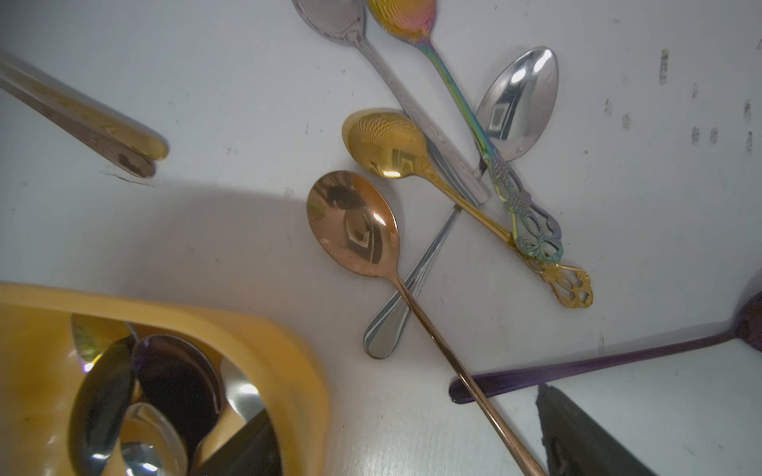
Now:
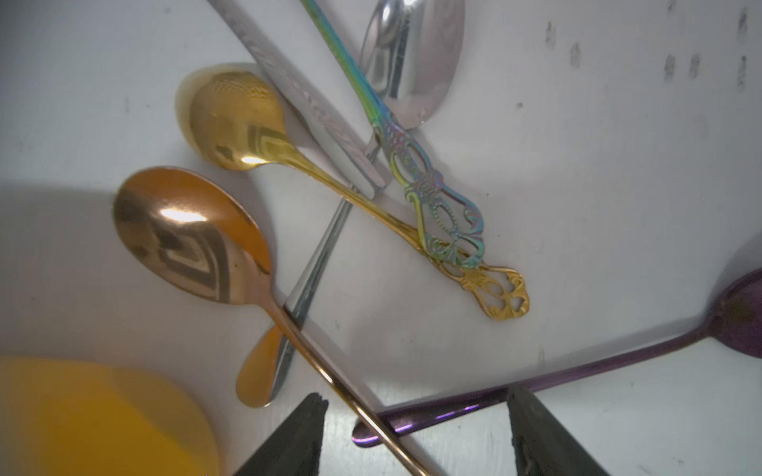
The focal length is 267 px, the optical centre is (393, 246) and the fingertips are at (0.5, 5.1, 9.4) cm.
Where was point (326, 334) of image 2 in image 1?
[433, 308]
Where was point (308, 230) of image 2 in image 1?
[425, 227]
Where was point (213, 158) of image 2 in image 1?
[368, 169]
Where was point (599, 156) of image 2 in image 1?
[644, 193]
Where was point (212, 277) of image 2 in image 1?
[369, 252]
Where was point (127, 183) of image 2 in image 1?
[321, 179]
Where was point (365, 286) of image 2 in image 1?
[466, 273]
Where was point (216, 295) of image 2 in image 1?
[361, 267]
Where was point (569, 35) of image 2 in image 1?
[622, 108]
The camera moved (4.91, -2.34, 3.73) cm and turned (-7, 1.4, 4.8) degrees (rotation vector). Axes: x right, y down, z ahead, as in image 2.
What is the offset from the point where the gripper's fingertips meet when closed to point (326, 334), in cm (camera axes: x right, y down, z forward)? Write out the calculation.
In image 1: (433, 308)
Lens distortion: small
With the camera's turn undone = (433, 308) rotated by (7, -1.4, -4.8) degrees = (429, 271)
Shift in x = 429 − 326 = 103 px
Pixels from centre = 429 − 393 = 36 px
Depth = (focal length × move right − pixels from centre × move ahead) ÷ shift = (267 × 4.91 − 36 × 3.73) ÷ 103 = (1310.97 − 134.28) ÷ 103 = 1176.69 ÷ 103 = 11.4 cm
Right of the camera ≈ -2.9 cm
Down from the camera ≈ 3.6 cm
From the fingertips = (right, down, depth) − fingertips = (-2.9, 3.6, 11.4) − (0.5, 5.1, 9.4) = (-3.4, -1.5, 2.0) cm
Between the fingers? no
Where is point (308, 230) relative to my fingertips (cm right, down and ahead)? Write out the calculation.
In image 1: (425, 227)
Lens distortion: small
With the camera's turn undone = (425, 227) rotated by (7, -1.4, -4.8) degrees = (416, 191)
Shift in x = 416 − 308 = 108 px
Pixels from centre = 416 − 393 = 23 px
Depth = (focal length × move right − pixels from centre × move ahead) ÷ shift = (267 × 4.91 − 23 × 3.73) ÷ 108 = (1310.97 − 85.79) ÷ 108 = 1225.18 ÷ 108 = 11.3 cm
Right of the camera = (x − centre x) × depth ÷ focal length = (308 − 393) × 11.3 ÷ 267 = -3.6 cm
Down from the camera = (y − centre y) × depth ÷ focal length = (230 − 246) × 11.3 ÷ 267 = -0.7 cm
From the fingertips = (right, down, depth) − fingertips = (-3.6, -0.7, 11.3) − (0.5, 5.1, 9.4) = (-4.1, -5.8, 1.9) cm
Between the fingers? no
